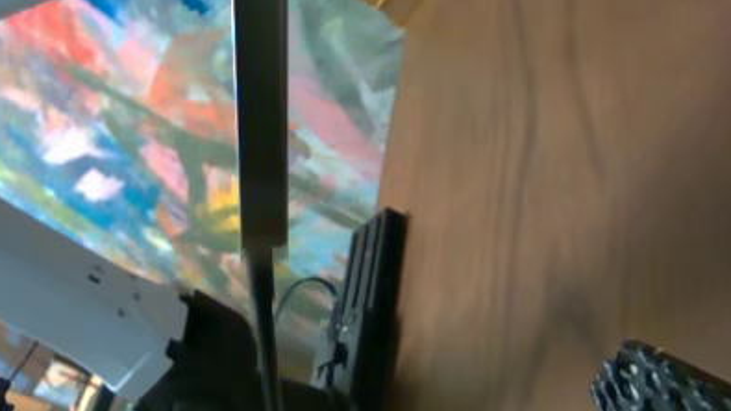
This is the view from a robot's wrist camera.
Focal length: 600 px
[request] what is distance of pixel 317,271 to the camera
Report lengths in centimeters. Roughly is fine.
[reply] The camera is 147cm from pixel 317,271.
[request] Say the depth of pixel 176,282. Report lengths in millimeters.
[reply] 1724mm from the camera.
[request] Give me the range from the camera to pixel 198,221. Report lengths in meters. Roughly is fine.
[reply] Its depth is about 1.42m.
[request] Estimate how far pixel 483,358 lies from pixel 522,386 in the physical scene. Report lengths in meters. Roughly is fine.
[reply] roughly 0.04m
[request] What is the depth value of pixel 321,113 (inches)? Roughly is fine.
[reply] About 41in.
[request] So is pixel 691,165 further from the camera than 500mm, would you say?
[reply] No
